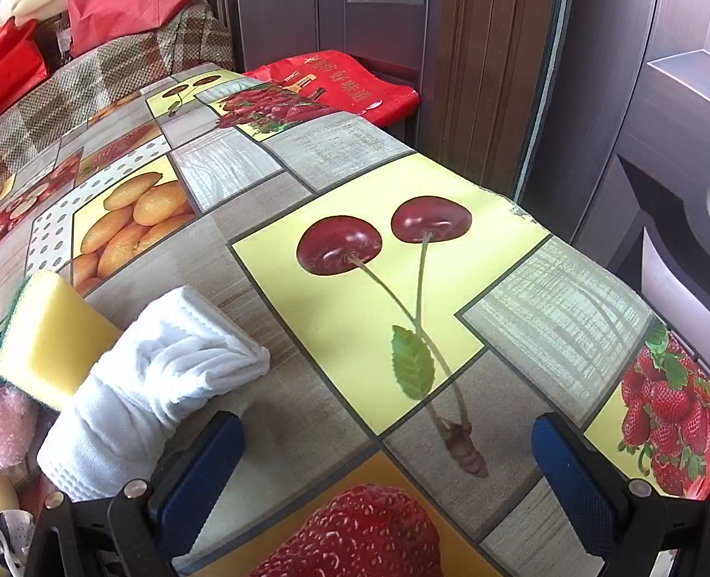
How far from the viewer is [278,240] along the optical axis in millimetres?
168

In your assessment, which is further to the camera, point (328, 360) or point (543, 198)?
point (543, 198)

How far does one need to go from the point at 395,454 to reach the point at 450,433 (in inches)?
0.77

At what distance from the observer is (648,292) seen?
0.323 meters

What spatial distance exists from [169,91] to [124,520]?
518mm

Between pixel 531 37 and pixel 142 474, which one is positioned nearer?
pixel 142 474

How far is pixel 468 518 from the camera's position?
85 mm

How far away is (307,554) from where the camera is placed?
82 millimetres

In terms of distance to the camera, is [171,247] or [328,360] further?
[171,247]

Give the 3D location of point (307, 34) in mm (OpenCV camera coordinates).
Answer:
(-119, -566, 612)

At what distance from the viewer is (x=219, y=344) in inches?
3.78

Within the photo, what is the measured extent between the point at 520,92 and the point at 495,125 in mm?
47

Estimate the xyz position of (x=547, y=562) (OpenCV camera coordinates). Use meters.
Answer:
(0.059, 0.086, 0.070)

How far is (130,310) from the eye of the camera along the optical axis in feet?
0.486

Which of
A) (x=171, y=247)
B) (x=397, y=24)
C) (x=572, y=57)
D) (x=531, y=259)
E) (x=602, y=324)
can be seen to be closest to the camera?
(x=602, y=324)

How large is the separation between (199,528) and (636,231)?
47.0 cm

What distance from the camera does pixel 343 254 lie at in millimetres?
157

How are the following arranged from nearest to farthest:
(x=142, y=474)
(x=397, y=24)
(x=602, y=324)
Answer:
(x=142, y=474)
(x=602, y=324)
(x=397, y=24)

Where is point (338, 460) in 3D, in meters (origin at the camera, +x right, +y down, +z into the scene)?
(-0.006, 0.055, 0.101)

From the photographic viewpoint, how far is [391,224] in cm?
16.7

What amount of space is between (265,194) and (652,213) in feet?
1.304

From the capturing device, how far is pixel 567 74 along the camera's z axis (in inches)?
10.88

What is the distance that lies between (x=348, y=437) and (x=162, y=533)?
67mm
